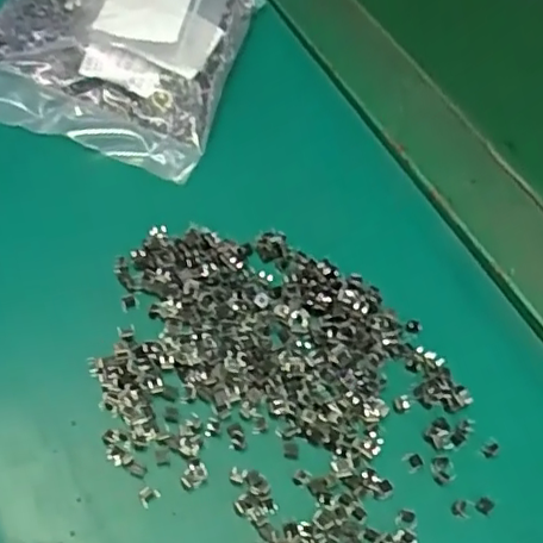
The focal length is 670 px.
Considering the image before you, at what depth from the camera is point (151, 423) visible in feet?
0.97

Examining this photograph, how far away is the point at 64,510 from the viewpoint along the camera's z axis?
0.872 feet

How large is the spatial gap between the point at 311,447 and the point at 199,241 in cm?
12.6

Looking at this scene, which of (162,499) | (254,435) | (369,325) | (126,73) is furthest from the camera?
(126,73)

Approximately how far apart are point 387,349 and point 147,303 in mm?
123

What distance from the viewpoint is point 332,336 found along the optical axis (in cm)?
34.2

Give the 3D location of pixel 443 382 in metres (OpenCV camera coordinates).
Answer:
(0.083, 0.057, 0.339)

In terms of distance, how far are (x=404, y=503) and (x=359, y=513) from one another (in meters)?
0.02

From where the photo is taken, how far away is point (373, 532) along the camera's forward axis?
0.28 metres

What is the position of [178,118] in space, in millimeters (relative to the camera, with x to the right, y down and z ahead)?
(-57, -87, 412)

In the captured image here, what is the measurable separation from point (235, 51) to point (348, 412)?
0.26 m

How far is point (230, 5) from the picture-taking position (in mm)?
461

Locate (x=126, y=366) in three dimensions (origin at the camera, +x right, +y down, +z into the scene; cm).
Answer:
(-6.9, 4.6, 31.1)

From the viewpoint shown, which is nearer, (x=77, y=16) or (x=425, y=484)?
(x=425, y=484)

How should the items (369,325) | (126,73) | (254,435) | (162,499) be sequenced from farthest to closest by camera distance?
(126,73)
(369,325)
(254,435)
(162,499)

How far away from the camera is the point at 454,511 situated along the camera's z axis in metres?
0.30

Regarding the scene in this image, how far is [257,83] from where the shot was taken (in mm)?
480

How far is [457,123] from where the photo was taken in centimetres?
44.0

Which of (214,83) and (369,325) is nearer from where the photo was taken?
(369,325)

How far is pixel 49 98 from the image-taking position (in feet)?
1.33

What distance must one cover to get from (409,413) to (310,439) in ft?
0.17

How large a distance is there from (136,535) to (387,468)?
119 millimetres

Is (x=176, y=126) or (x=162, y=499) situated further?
(x=176, y=126)
